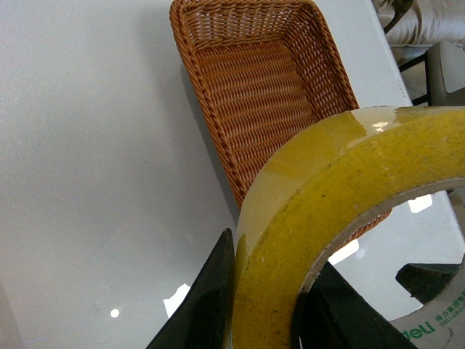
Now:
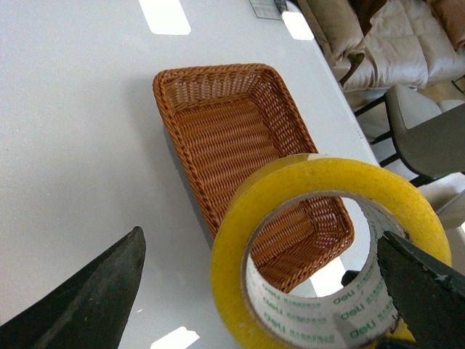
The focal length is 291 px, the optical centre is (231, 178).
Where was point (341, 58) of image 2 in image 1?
[386, 4]
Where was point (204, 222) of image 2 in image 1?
[224, 179]
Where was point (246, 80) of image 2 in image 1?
[280, 16]
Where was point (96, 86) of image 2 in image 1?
[103, 16]
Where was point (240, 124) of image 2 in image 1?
[270, 71]
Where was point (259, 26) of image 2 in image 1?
out of view
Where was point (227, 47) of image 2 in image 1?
out of view
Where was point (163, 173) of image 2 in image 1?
[179, 122]
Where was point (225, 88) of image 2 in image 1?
[255, 25]
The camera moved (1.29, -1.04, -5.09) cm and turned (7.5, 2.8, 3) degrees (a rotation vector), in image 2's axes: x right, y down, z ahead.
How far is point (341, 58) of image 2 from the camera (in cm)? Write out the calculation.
Match in image 1: (386, 4)
Lens distortion: small
Corrected for the turn = (386, 4) rotated by (-7.5, -2.8, -3) degrees = (351, 49)
Parallax in x = 351 − 341 = 10 px
Pixels from centre = 351 − 231 = 120 px
Depth = (focal length × move right − pixels from centre × move ahead) / parallax = (291 × 1.29 − 120 × (-5.09)) / 10 = (375.39 − (-610.8)) / 10 = 986.19 / 10 = 98.6 cm
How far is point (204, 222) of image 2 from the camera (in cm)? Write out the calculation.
Match in image 1: (224, 179)
Lens distortion: small
Corrected for the turn = (224, 179) rotated by (-7.5, -2.8, -3) degrees = (211, 218)
Parallax in x = 211 − 204 = 7 px, too small to triangulate
Estimated depth ≈ 41.0 cm
